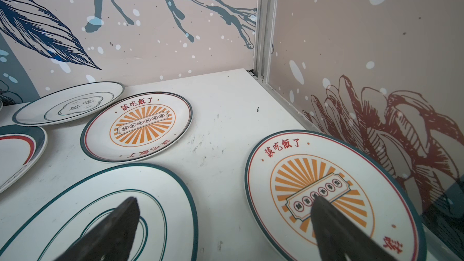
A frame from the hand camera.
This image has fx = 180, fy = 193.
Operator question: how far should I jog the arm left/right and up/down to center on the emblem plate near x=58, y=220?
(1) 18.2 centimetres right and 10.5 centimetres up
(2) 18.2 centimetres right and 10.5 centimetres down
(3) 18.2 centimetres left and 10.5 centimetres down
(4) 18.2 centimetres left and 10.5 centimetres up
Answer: 3
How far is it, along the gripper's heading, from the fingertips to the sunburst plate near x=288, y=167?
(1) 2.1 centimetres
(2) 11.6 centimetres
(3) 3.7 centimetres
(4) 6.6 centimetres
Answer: 2
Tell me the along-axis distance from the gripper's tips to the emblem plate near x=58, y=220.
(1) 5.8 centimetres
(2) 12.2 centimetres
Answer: 1
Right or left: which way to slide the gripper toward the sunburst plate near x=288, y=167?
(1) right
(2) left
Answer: 1
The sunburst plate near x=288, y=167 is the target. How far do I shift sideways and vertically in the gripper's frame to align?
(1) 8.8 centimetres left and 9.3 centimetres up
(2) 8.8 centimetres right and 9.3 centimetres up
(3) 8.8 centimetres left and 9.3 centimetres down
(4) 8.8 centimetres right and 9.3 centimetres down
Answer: 4
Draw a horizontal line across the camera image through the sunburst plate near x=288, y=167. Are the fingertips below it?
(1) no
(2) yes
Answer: 2
